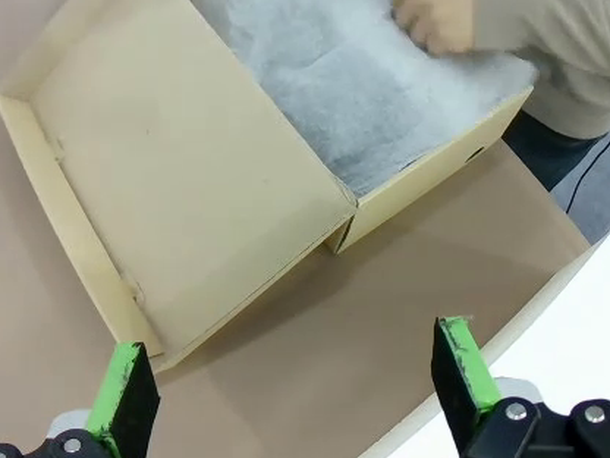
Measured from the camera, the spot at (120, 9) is 46.0 centimeters away.
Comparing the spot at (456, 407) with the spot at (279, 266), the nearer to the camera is the spot at (456, 407).
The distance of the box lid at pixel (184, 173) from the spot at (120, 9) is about 18.5 centimeters.
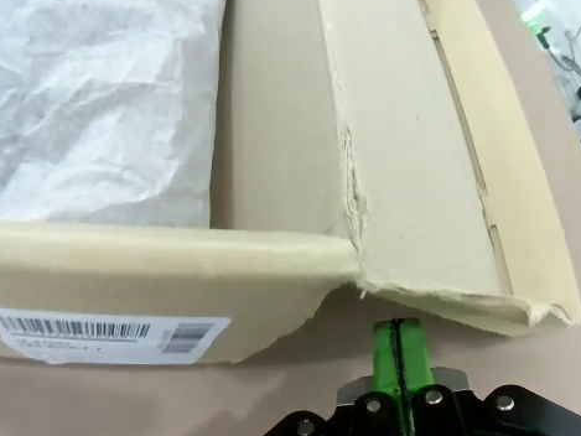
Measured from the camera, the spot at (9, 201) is 10.4 centimeters away.
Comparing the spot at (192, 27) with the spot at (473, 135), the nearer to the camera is the spot at (192, 27).
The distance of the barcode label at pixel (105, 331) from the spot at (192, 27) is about 11.6 centimeters.
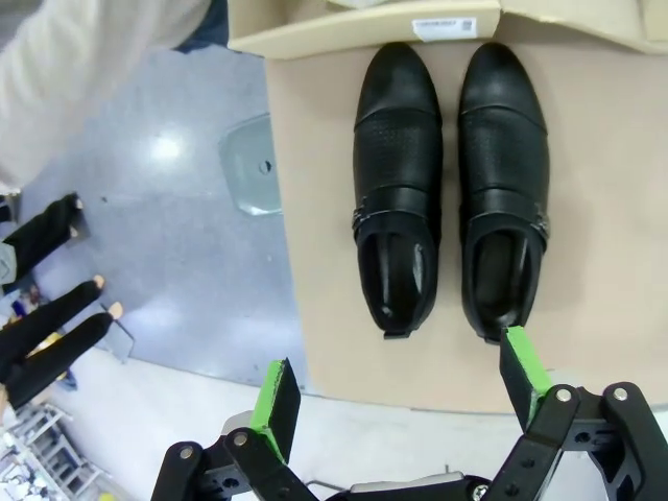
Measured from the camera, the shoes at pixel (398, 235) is 30.9 centimeters away.
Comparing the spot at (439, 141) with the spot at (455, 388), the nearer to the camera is the spot at (439, 141).
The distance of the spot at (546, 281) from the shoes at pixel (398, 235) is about 19.2 centimeters.
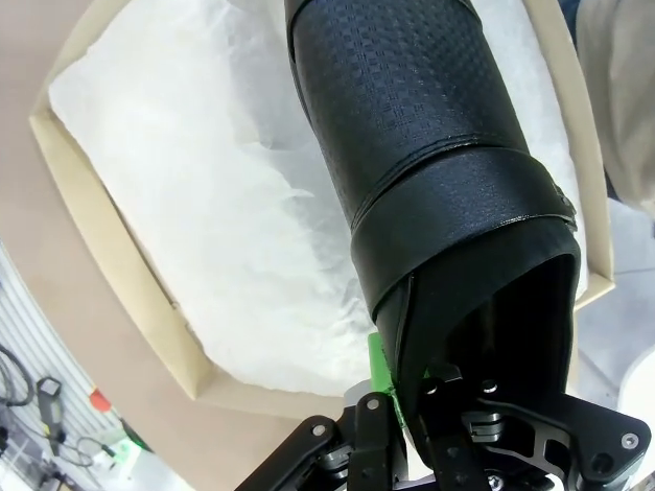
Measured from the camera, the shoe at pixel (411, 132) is 9.5 centimeters away.
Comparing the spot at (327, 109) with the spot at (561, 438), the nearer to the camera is the spot at (561, 438).
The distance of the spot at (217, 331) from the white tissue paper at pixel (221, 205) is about 14.3 centimeters.
